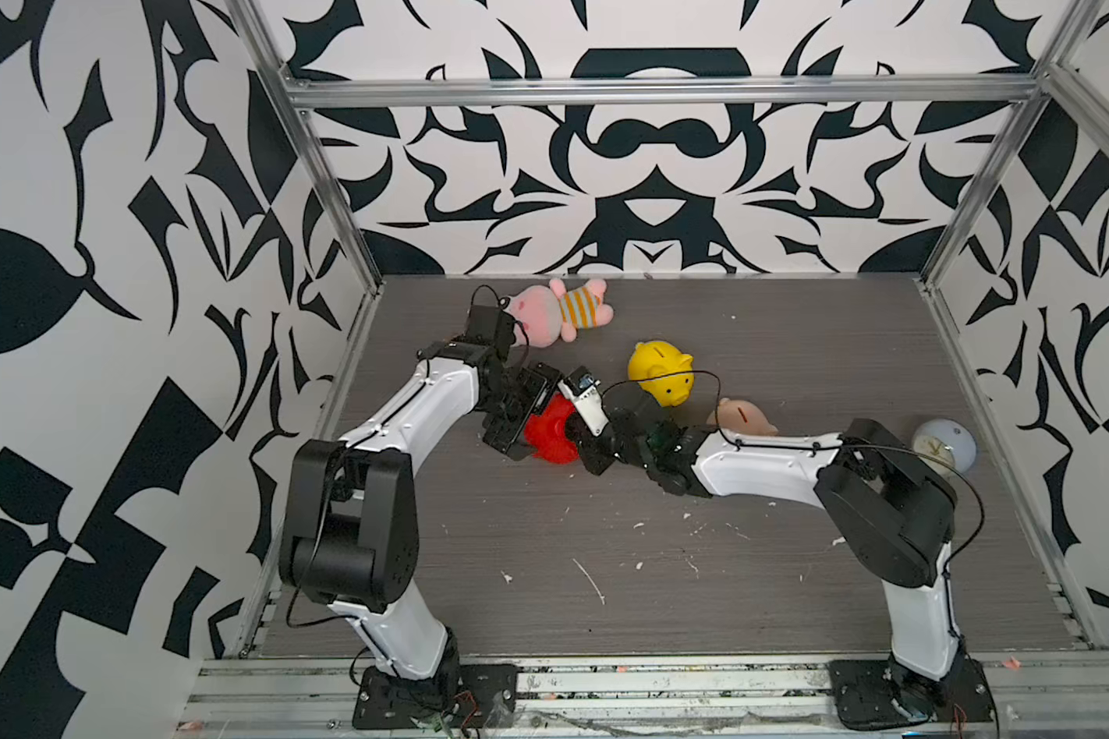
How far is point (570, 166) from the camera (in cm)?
107.5
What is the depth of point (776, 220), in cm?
116.2
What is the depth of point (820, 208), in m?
1.143
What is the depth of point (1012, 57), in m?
0.927
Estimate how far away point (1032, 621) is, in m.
0.816
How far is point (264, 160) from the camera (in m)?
0.893
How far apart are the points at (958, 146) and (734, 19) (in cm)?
47.3
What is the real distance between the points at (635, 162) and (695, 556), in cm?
67.4
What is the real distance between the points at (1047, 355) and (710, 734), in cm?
76.3
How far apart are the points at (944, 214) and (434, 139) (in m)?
0.975
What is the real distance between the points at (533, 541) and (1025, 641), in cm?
69.1
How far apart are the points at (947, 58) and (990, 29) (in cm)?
6.4
